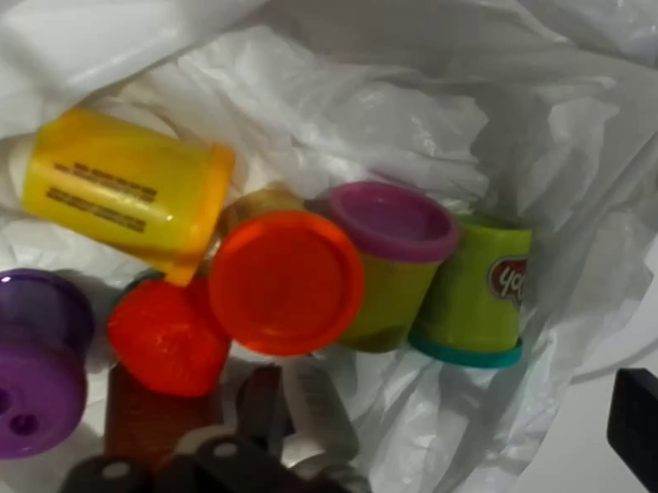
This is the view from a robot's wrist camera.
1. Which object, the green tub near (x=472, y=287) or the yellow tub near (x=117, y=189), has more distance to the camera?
the green tub
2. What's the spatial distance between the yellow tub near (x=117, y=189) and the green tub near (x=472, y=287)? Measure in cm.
13.1 cm
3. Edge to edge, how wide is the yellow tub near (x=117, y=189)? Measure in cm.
3.8 cm
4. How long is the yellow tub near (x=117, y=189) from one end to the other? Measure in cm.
5.6 cm
